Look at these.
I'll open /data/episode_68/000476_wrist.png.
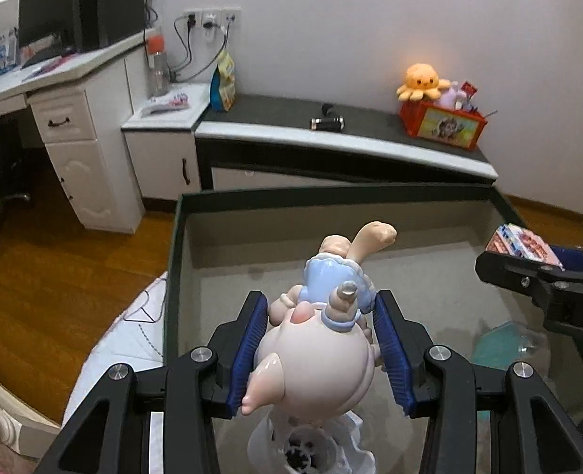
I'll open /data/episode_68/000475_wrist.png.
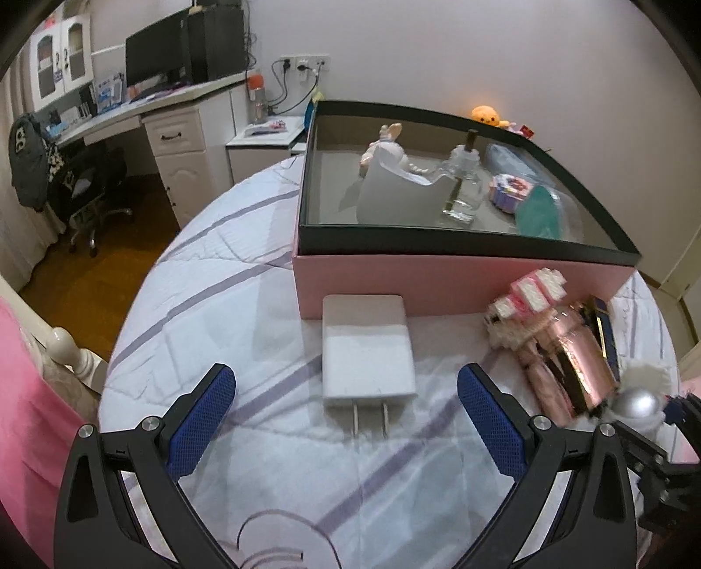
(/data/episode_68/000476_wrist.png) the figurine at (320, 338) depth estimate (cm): 9
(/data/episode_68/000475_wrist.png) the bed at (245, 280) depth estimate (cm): 15
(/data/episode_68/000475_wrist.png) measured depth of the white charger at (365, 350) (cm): 11
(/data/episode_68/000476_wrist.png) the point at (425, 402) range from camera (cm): 6
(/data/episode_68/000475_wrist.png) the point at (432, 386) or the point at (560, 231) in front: point at (432, 386)
